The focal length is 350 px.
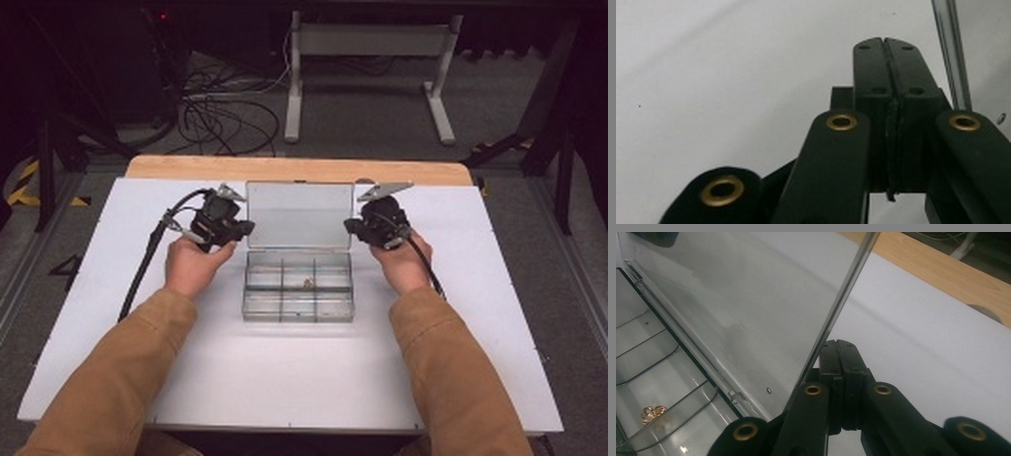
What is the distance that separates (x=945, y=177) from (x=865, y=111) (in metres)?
0.02

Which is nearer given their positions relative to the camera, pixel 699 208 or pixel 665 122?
pixel 699 208

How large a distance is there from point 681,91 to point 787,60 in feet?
0.16

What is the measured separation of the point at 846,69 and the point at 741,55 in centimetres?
4.9

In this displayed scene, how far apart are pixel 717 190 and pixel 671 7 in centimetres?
14.4

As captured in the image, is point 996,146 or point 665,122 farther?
point 665,122

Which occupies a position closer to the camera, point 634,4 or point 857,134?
point 857,134

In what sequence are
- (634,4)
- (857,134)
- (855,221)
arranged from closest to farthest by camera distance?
(855,221)
(857,134)
(634,4)

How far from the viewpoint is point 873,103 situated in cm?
8.3

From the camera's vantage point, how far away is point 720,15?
0.583ft

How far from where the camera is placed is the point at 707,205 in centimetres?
6.2

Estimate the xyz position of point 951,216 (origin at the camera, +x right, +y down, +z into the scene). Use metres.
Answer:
(0.030, 0.023, 0.076)

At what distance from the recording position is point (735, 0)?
0.590 ft

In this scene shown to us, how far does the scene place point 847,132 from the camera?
0.07m

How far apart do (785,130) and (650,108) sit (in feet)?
0.20

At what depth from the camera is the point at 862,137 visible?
72 millimetres

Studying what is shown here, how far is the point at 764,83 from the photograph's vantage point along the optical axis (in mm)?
163

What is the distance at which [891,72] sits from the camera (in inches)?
3.68

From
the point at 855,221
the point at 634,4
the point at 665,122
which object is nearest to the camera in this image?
the point at 855,221

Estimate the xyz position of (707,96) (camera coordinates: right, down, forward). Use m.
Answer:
(-0.046, -0.007, 0.163)

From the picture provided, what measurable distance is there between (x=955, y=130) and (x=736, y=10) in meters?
0.14

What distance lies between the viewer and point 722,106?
6.34 inches

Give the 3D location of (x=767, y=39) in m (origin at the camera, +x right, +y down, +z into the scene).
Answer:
(-0.021, -0.035, 0.170)
